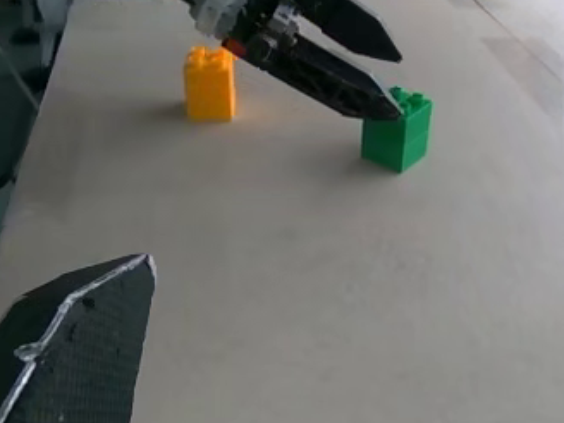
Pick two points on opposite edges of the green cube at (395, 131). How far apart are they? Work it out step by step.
Physical span ≈ 4.9 cm
Endpoints: (391, 170), (401, 88)
Span in pixels = √((401 − 391)² + (170 − 88)²) = 83 px
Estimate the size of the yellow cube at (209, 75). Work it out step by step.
Physical span ≈ 4.6 cm
Endpoints: (209, 49), (209, 119)
Span in pixels = 119 − 49 = 70 px
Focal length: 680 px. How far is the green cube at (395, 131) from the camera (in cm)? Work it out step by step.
Depth = focal length × physical span ÷ span in pixels = 680 × 4.9 ÷ 83 = 40.1 cm
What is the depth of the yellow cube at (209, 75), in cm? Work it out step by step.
Depth = focal length × physical span ÷ span in pixels = 680 × 4.6 ÷ 70 = 44.7 cm
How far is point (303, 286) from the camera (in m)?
0.33
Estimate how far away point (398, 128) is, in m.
0.40
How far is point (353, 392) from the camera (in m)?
0.28
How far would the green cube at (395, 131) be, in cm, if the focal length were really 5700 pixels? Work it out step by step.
Depth = focal length × physical span ÷ span in pixels = 5700 × 4.9 ÷ 83 = 336.5 cm
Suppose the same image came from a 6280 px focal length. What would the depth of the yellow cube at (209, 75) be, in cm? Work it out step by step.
Depth = focal length × physical span ÷ span in pixels = 6280 × 4.6 ÷ 70 = 412.7 cm
